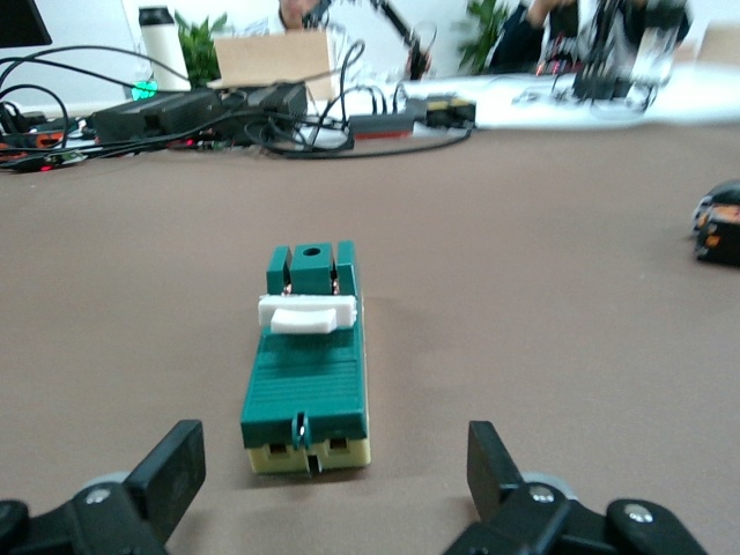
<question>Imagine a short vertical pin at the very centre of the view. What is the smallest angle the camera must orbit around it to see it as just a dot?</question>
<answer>60°</answer>
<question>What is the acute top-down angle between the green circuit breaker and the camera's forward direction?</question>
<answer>1°</answer>
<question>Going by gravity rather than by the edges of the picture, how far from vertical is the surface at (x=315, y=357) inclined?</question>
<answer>87°</answer>
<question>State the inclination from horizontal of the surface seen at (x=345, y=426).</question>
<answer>82°</answer>
